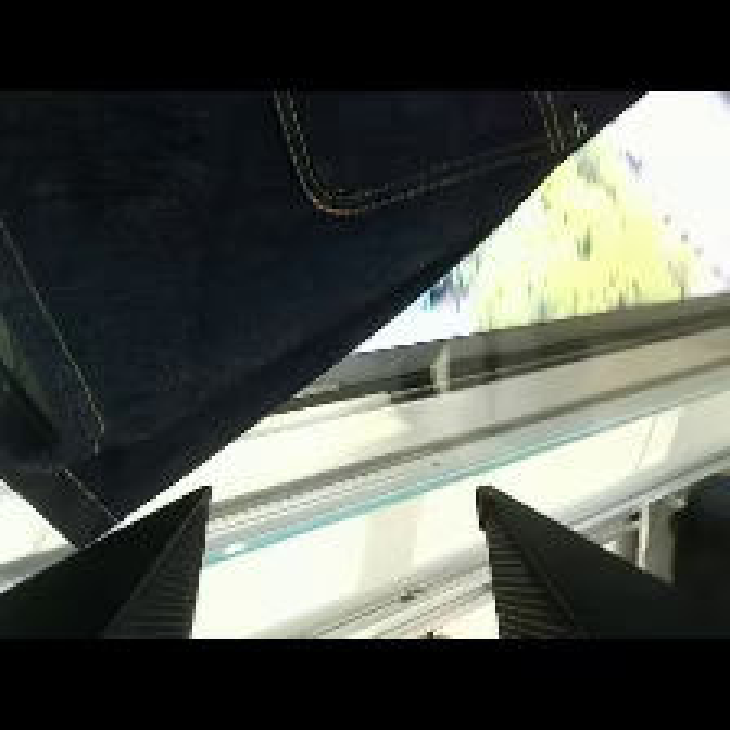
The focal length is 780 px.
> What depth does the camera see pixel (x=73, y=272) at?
Approx. 0.254 m.
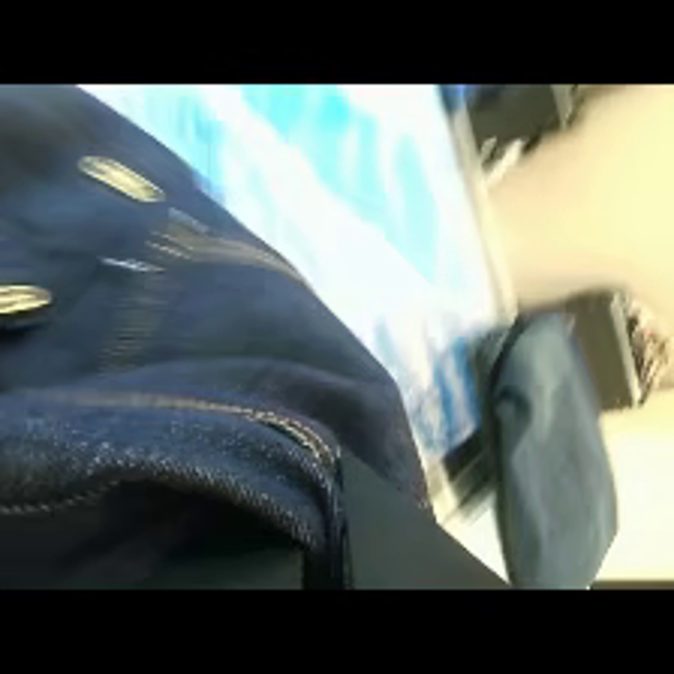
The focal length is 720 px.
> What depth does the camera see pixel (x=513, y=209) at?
Approx. 0.926 m.
